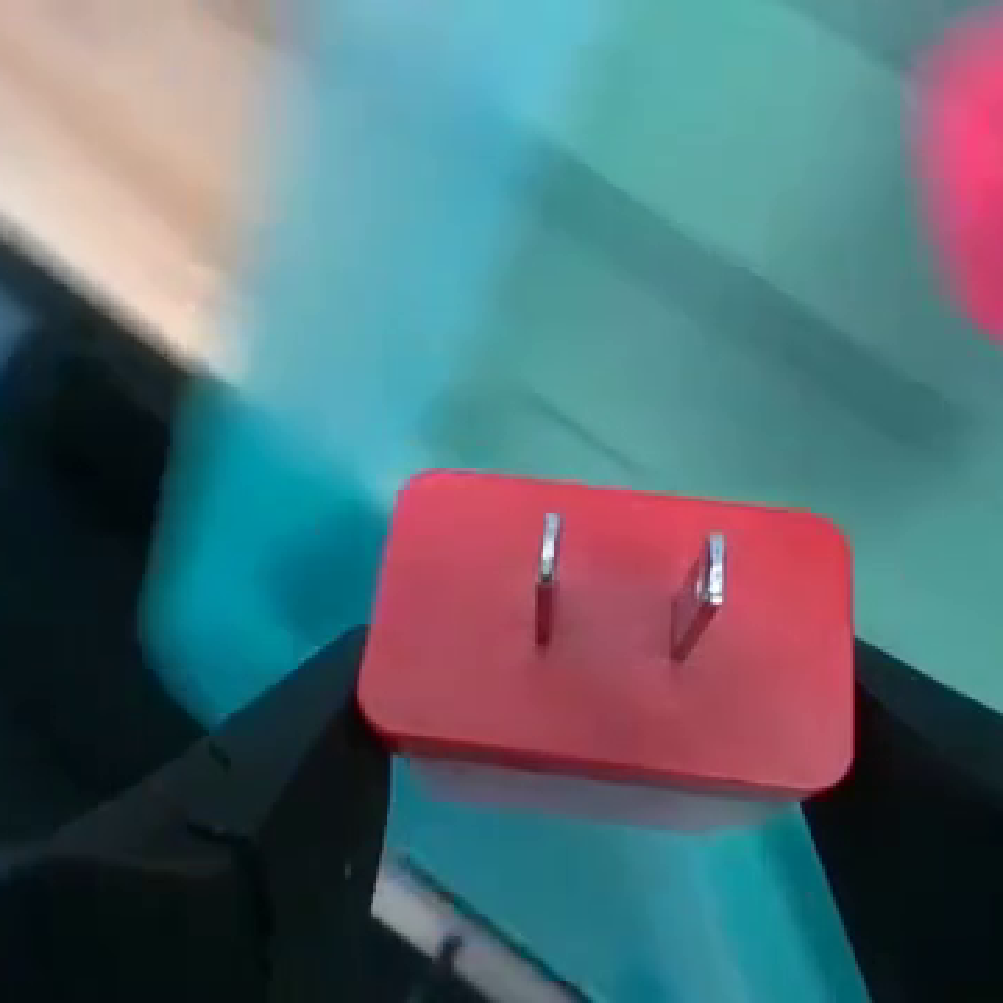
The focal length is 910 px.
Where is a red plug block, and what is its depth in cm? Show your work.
Position in the image: (605, 656)
Edge pixels: (372, 625), (850, 683)
Span in pixels = √((850 - 372)² + (683 - 625)²) = 482 px
Real span ≈ 4.6 cm
Distance = focal length · real span / span in pixels = 910 · 4.6 / 482 = 8.7 cm
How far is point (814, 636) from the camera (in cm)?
8.8
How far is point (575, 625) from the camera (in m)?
0.088
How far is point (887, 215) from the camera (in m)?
0.141
